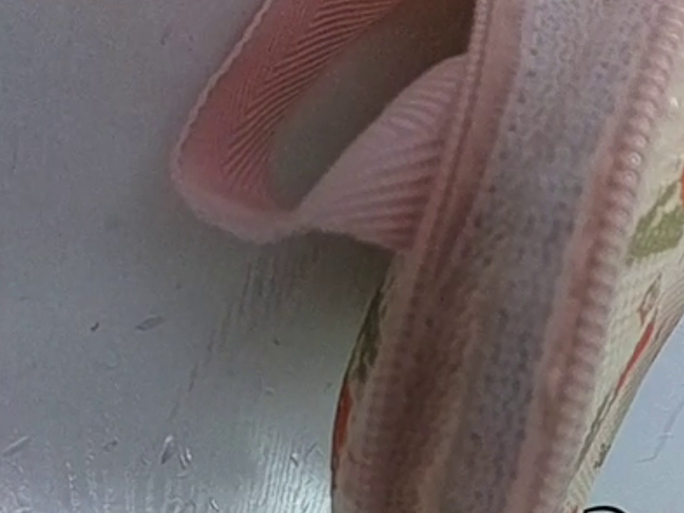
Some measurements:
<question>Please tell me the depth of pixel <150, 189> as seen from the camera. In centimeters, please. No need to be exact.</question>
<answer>about 7 centimeters</answer>
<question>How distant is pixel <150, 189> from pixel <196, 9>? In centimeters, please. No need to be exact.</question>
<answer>about 2 centimeters</answer>
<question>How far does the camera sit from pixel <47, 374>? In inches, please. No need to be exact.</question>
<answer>about 3 inches</answer>
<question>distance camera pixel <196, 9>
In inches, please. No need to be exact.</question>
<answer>about 3 inches</answer>
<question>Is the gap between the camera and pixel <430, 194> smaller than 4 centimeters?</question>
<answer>no</answer>
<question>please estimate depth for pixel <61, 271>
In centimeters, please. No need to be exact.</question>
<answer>about 7 centimeters</answer>
